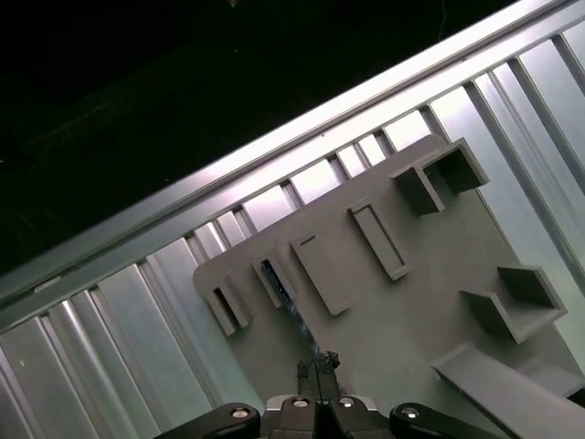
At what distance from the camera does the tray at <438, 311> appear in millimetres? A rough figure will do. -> 256
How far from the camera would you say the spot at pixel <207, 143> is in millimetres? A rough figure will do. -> 948
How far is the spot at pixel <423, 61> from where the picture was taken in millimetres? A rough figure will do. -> 272
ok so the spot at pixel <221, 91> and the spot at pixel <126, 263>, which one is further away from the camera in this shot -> spot at pixel <221, 91>
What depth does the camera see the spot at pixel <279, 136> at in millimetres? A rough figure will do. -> 267
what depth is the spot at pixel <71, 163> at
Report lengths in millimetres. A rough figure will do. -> 959
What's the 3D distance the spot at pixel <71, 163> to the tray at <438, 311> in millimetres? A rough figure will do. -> 1011
